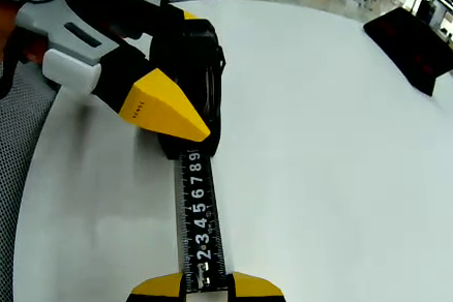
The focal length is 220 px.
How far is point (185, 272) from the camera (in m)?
0.107
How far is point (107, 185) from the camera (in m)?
0.159
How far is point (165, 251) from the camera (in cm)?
13.4
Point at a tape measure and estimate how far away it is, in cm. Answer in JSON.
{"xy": [201, 259], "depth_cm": 11.0}
